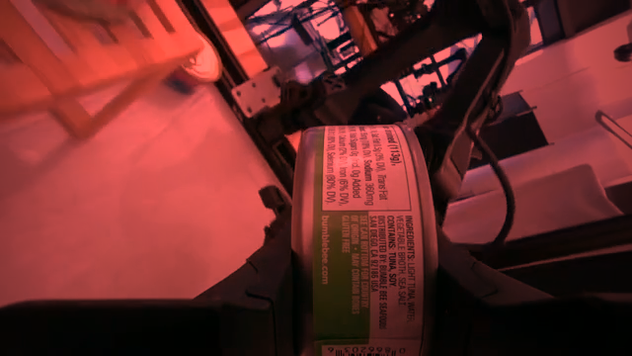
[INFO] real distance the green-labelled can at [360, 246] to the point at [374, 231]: 0.5 cm
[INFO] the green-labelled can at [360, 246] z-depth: 7.5 cm
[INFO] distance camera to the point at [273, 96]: 58.2 cm
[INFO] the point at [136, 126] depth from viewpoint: 35.8 cm
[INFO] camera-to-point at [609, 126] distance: 349.6 cm
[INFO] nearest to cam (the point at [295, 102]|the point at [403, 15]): the point at [295, 102]
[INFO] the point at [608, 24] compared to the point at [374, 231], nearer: the point at [374, 231]
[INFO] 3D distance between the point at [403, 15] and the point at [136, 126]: 202.2 cm
